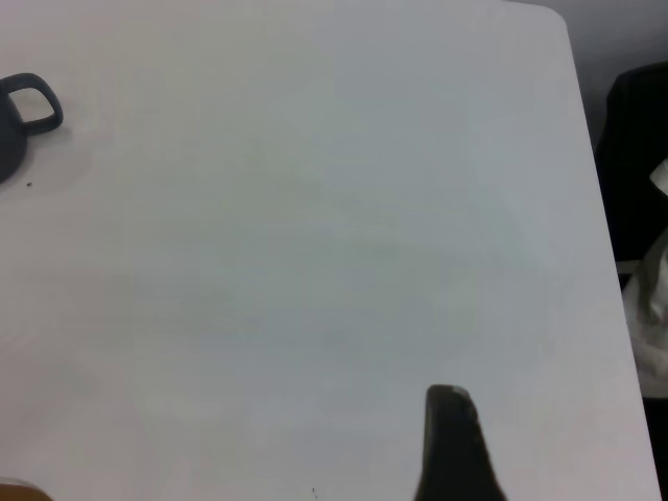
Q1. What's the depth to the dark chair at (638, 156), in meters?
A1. Roughly 0.649 meters.

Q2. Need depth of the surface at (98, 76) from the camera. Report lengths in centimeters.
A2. Roughly 60.2 centimeters.

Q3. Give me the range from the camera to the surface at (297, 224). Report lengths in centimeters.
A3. Roughly 53.4 centimeters.

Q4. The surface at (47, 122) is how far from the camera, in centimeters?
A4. Roughly 55.5 centimeters.

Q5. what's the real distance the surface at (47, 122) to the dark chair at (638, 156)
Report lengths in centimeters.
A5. Roughly 56.5 centimeters.

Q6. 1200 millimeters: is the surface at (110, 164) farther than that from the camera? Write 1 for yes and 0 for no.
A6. 0

